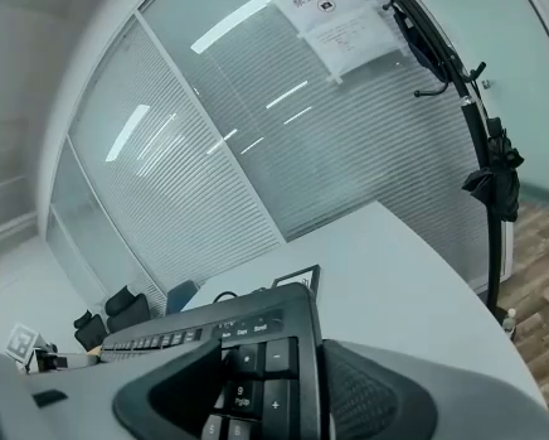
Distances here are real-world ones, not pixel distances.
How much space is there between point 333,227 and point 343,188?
6.89 inches

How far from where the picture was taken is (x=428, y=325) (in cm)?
19.2

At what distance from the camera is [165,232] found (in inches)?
42.26

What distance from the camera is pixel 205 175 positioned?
894 mm

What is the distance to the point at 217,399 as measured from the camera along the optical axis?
2.73 inches

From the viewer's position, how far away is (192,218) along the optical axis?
3.251 ft

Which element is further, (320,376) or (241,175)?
(241,175)

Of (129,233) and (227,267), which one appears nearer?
(227,267)

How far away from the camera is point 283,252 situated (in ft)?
2.570

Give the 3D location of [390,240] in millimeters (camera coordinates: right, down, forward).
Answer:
(293, 45, 433)

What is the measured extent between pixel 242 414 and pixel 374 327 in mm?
261

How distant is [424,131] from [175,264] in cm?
150.1

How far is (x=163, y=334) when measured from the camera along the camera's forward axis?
10.9 cm

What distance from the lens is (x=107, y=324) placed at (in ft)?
3.934

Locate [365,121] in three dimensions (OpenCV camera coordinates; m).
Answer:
(0.353, -0.389, 0.672)

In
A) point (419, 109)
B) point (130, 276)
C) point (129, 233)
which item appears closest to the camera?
point (419, 109)

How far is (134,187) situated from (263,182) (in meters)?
0.846

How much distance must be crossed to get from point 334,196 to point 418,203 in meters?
0.369

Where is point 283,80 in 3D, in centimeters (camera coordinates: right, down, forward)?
(4.1, -56.9, 69.2)

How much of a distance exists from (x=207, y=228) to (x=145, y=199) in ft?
1.533

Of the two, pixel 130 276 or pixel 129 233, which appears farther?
pixel 130 276

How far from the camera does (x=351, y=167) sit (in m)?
0.739

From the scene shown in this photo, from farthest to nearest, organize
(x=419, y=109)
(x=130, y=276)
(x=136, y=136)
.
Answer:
(x=130, y=276) > (x=136, y=136) > (x=419, y=109)
